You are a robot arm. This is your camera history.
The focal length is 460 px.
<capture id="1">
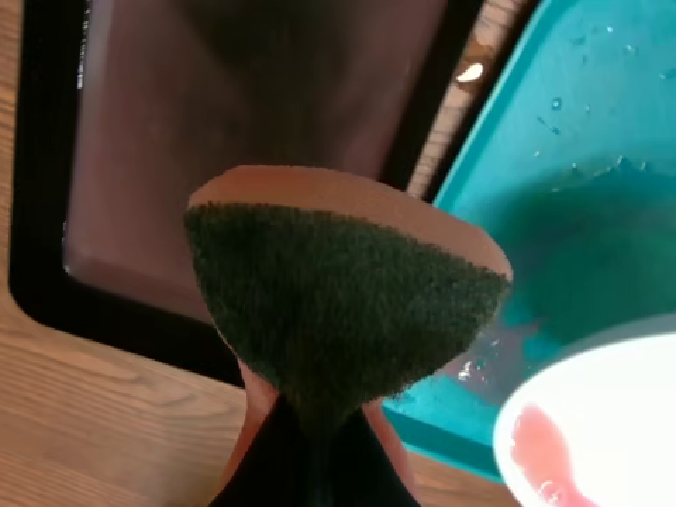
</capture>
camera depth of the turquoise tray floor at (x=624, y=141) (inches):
9.5
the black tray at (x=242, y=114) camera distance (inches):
9.5
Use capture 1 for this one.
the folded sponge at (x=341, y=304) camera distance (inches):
3.1
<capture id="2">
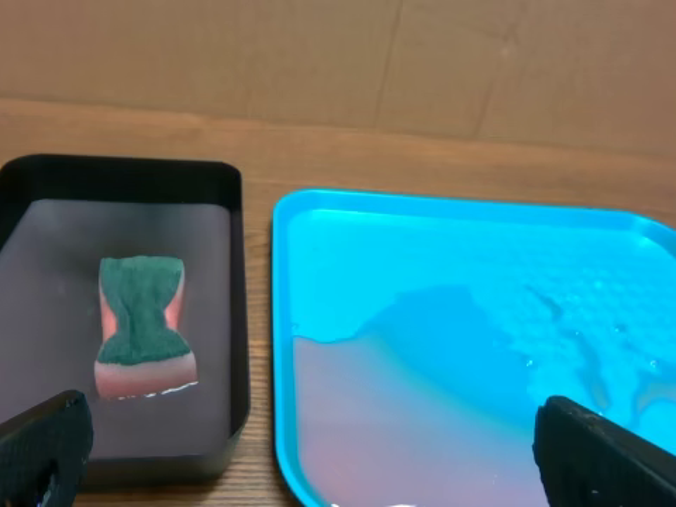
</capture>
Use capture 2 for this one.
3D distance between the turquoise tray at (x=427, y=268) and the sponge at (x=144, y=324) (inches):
9.1
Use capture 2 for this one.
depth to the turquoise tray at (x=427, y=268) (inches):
15.4
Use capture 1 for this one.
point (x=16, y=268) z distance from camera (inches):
9.5
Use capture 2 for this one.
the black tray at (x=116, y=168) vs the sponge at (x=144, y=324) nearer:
sponge
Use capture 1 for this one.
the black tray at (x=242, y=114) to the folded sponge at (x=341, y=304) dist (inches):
7.5
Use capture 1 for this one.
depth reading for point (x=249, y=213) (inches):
3.0
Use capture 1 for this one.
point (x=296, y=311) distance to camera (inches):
3.1
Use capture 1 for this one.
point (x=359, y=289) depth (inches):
3.1
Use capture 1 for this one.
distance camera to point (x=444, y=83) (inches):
9.0
